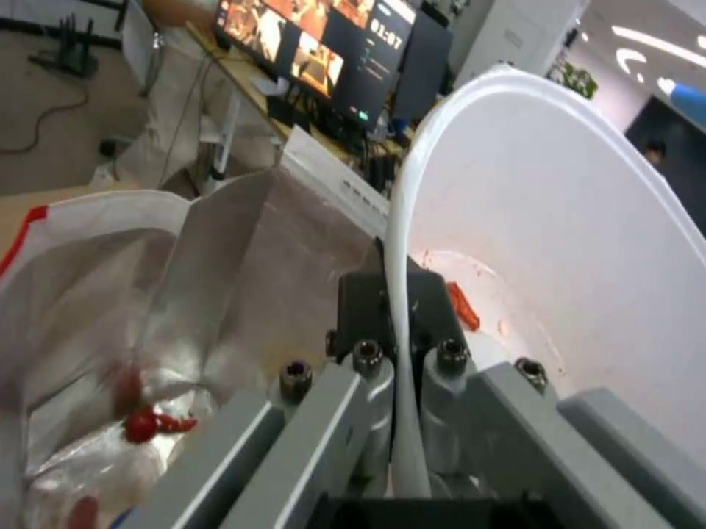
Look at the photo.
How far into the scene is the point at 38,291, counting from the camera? The camera is 0.224m from the point at 38,291.
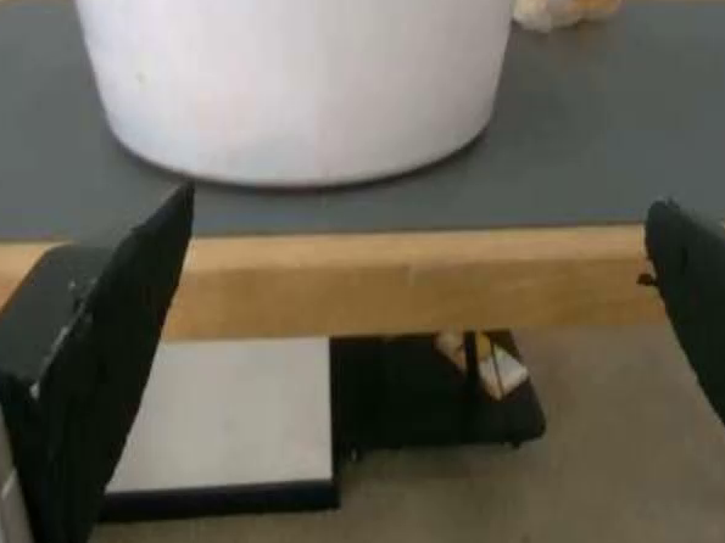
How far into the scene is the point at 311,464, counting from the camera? The camera is 1.130m from the point at 311,464.
